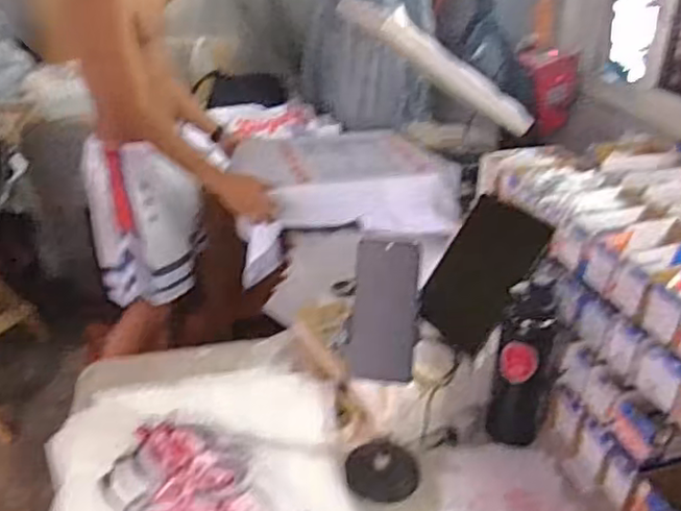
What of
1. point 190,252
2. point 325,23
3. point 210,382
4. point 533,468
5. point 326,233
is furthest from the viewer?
point 325,23

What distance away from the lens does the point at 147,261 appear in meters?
1.92

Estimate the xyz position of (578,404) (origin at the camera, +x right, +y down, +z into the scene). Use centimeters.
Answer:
(36.7, 22.9, 105.8)

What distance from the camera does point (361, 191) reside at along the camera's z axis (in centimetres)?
179.9

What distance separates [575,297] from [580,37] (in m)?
1.35

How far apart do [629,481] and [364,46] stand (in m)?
2.02

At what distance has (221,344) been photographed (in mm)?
1348

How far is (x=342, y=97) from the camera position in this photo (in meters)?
2.71

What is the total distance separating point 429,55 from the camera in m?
1.78

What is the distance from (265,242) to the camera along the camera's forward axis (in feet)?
5.96

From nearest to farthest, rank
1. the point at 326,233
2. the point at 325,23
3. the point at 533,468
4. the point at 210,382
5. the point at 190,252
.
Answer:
1. the point at 533,468
2. the point at 210,382
3. the point at 326,233
4. the point at 190,252
5. the point at 325,23

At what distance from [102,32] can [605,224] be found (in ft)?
4.42

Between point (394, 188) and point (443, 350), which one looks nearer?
point (443, 350)

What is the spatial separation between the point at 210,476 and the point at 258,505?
9.4 centimetres

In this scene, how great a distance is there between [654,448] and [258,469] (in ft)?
1.82

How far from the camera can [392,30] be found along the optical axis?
5.695 feet

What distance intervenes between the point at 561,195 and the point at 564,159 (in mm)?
181

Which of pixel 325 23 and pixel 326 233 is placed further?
pixel 325 23

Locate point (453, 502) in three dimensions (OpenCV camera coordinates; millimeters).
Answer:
(164, 358, 997)

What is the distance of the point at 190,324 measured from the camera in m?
2.67

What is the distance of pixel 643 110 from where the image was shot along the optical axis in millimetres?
1780

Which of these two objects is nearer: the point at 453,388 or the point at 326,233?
the point at 453,388

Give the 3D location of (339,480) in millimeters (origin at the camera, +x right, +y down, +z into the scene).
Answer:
(-2, 329, 1004)
